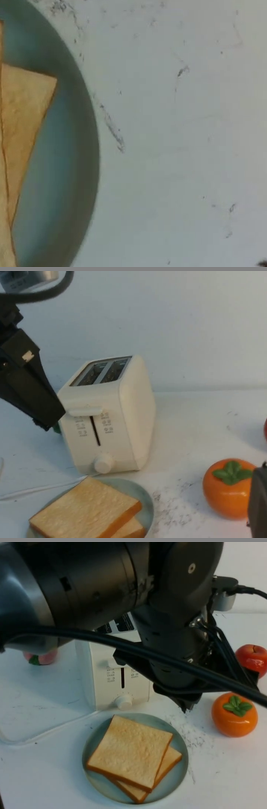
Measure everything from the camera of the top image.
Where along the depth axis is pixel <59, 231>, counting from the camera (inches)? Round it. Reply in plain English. In camera coordinates, pixel <59, 231> has a depth of 12in.
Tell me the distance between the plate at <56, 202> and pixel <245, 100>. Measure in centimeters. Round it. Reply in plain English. Between the plate at <56, 202> and pixel <245, 100>, the distance is 13cm.
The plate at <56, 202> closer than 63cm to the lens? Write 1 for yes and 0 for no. 1
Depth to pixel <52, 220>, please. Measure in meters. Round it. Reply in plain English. The camera is separated from pixel <52, 220> by 0.31m.
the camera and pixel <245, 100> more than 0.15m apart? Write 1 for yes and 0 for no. 1
